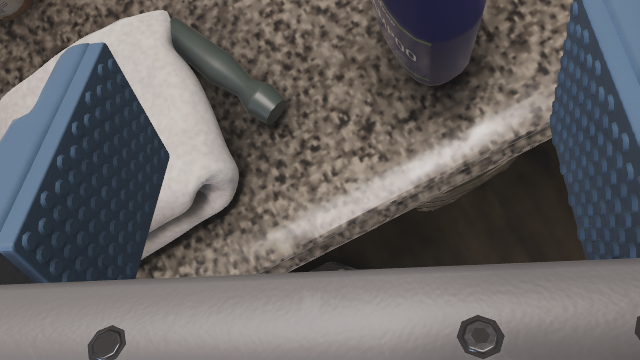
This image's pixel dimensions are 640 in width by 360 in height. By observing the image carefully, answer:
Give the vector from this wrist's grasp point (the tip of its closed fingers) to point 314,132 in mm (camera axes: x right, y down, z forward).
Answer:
(-8, -16, 328)

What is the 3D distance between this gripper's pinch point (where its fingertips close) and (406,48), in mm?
246

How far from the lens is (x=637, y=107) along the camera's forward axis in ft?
0.28

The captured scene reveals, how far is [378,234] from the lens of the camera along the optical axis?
4.145 feet

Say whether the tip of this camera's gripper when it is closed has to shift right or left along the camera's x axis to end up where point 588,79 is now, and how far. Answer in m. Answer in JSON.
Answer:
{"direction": "right", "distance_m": 0.044}

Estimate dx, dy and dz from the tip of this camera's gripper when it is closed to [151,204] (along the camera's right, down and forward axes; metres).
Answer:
(-0.044, 0.027, 0.008)

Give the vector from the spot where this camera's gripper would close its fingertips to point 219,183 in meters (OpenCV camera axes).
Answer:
(-0.079, 0.024, 0.300)

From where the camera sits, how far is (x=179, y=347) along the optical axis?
67 millimetres

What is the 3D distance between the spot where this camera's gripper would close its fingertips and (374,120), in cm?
32.4

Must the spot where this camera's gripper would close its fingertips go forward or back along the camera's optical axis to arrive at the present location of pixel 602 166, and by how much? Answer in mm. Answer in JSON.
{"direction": "back", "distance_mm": 33}

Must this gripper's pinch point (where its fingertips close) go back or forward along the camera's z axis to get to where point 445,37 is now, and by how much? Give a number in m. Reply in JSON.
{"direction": "forward", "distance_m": 0.188}

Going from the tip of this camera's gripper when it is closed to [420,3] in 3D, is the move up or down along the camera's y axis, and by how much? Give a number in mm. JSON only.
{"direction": "up", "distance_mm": 69}

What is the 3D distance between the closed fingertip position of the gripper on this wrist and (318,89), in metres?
0.33

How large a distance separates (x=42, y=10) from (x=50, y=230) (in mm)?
481

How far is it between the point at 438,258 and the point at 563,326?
3.966 feet

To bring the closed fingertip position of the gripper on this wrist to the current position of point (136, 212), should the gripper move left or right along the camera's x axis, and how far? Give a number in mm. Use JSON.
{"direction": "left", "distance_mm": 46}

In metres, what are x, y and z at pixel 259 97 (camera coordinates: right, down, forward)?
(-0.046, -0.063, 0.438)

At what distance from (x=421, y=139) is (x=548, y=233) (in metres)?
0.87

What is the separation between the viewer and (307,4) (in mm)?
466

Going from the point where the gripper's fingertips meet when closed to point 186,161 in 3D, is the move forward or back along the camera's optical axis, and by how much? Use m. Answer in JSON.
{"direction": "forward", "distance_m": 0.287}
